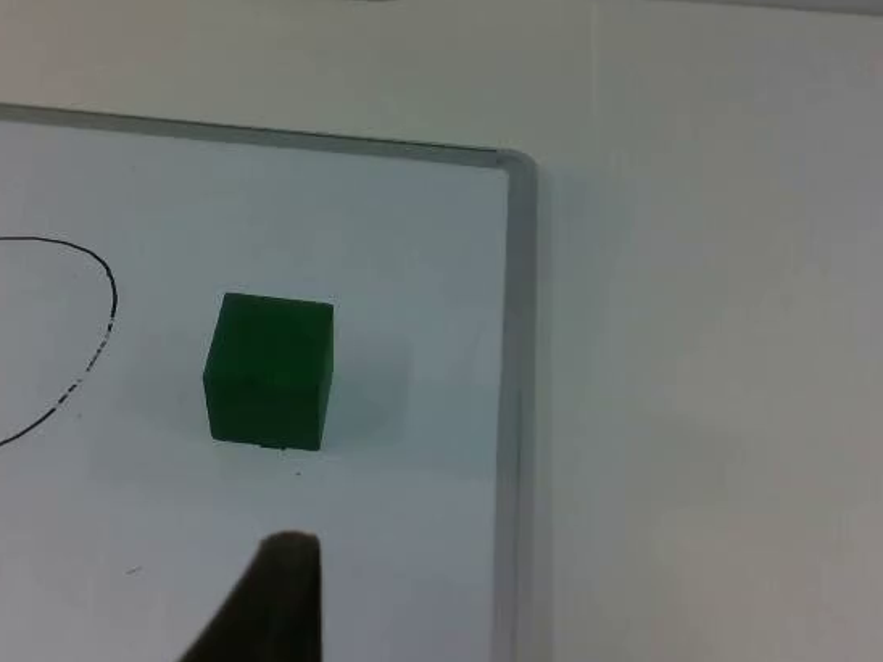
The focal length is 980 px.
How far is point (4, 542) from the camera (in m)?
0.41
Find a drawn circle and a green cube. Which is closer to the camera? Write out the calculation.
Drawn circle: at (4, 298), depth: about 50.2 cm
Green cube: at (268, 363), depth: about 41.5 cm
Depths: 41.5 < 50.2
Answer: green cube
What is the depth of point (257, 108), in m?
0.62
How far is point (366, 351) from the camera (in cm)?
48.3
